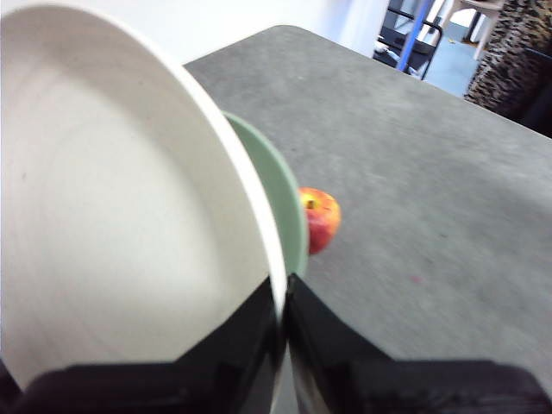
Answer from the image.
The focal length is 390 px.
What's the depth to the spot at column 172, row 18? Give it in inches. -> 26.0 in
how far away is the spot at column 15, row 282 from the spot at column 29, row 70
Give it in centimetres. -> 10.5 cm
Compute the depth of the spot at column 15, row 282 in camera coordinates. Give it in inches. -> 7.8 in
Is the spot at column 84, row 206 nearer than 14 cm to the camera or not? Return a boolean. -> False
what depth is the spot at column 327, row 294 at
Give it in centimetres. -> 43.5 cm
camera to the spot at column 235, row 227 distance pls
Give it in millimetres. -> 145 mm
